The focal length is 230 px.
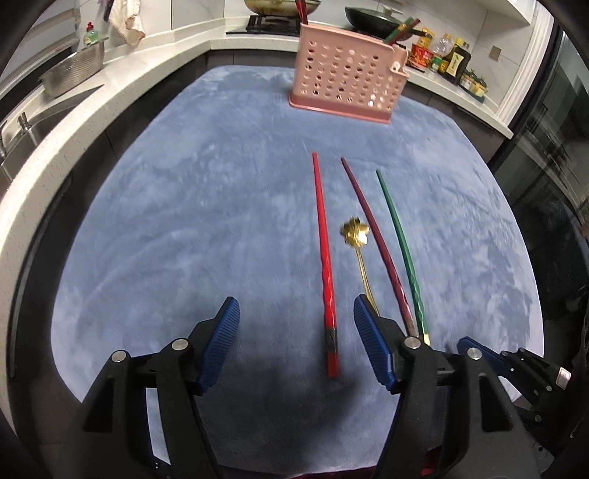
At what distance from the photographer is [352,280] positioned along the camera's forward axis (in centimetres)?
18.8

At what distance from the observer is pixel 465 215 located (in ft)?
0.848

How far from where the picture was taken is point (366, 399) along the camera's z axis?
137mm

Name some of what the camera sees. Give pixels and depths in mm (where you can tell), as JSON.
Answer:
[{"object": "steel colander", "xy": [72, 72]}, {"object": "red chopstick", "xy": [324, 258], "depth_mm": 193}]

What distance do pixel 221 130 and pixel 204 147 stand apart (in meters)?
0.041

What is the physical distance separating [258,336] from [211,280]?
0.190 feet

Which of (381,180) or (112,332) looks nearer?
(112,332)

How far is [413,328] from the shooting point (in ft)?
0.549

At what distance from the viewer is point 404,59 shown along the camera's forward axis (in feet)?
0.870

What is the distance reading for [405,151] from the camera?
308mm

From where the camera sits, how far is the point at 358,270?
194mm

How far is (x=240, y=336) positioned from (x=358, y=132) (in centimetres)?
31.8

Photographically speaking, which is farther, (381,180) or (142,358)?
(381,180)

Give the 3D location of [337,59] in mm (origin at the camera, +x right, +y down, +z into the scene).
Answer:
(62, -261, 248)

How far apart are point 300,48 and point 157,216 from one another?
29.5 centimetres

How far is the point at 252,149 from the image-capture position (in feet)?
0.841

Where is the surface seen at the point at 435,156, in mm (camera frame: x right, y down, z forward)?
(246, -145, 323)

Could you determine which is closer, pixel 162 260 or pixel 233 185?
pixel 162 260
